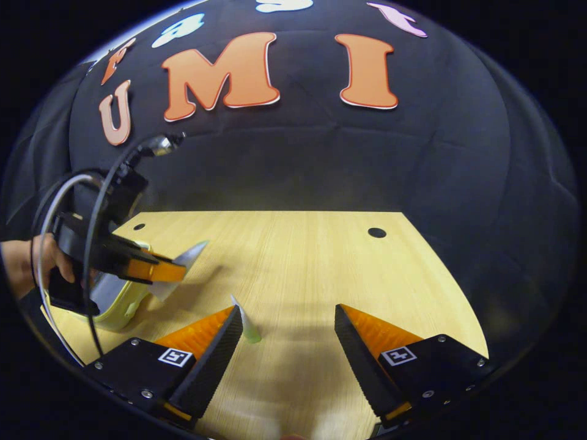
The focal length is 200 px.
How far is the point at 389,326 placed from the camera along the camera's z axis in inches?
3.90

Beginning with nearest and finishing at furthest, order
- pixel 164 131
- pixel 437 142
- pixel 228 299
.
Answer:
pixel 228 299
pixel 437 142
pixel 164 131

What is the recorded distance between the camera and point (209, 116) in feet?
1.500

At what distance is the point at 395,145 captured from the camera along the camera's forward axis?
470 mm

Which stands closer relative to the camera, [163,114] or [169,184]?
[163,114]

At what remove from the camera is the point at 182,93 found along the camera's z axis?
1.303 ft

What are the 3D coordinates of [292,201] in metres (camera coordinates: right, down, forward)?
(-0.003, -0.068, 0.629)

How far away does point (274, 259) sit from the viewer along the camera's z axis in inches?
17.44

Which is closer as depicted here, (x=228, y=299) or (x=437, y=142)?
(x=228, y=299)

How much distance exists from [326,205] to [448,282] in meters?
0.447

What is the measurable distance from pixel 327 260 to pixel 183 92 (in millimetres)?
676

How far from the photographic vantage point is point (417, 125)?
0.417 m

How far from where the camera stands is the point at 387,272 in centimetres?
37.7

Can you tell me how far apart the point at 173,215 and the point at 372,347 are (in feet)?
2.639

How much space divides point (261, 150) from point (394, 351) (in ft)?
1.854

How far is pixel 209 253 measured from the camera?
47.0cm

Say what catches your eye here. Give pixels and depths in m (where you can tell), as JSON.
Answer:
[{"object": "table", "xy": [308, 263], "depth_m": 0.427}, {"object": "suitcase", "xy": [123, 300]}]

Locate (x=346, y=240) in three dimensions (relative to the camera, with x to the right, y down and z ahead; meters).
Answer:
(0.137, 0.059, 0.495)
